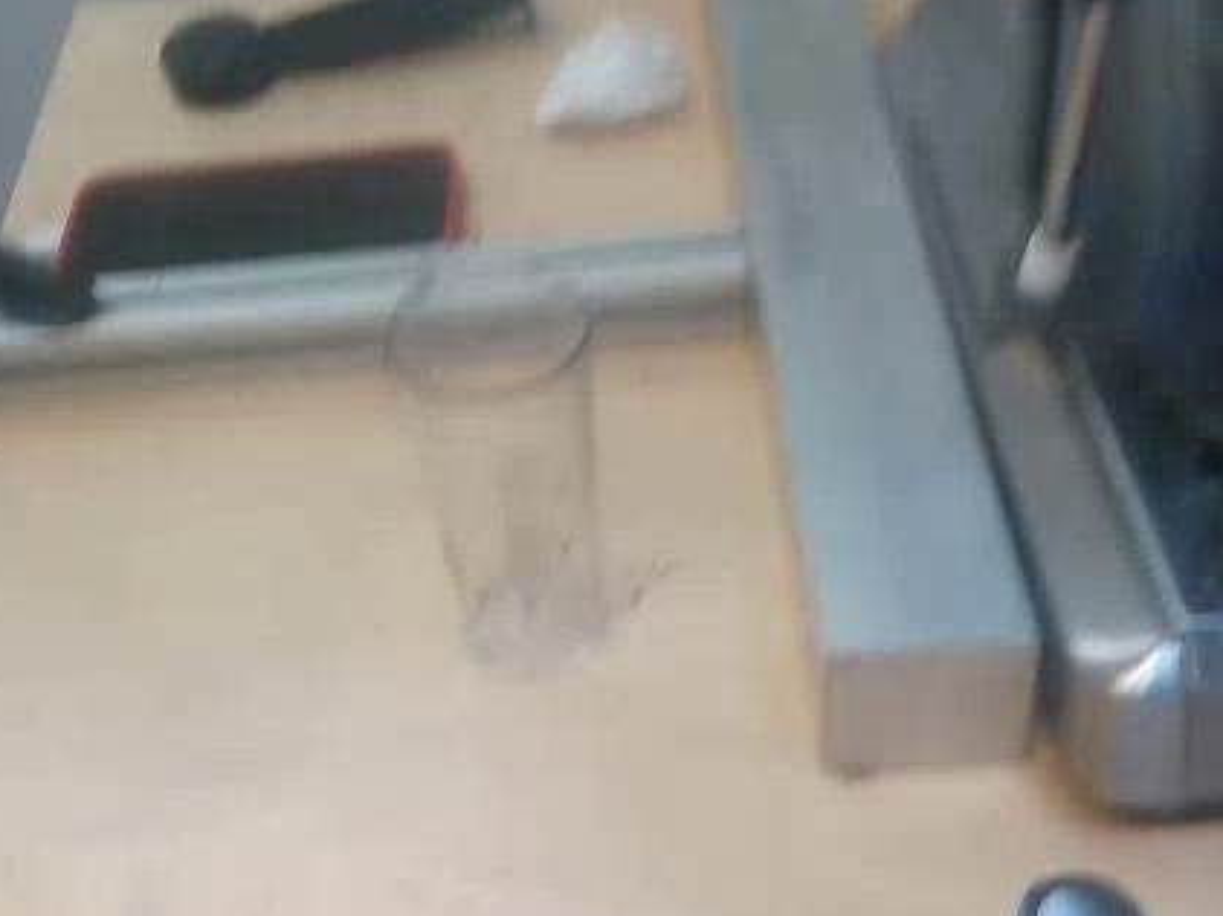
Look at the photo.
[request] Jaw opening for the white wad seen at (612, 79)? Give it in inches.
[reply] 1.9
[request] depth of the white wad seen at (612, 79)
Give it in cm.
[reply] 67.1
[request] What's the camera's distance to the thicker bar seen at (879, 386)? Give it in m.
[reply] 0.490
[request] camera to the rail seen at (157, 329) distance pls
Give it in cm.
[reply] 58.8
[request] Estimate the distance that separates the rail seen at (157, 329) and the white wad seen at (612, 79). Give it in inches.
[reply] 8.2
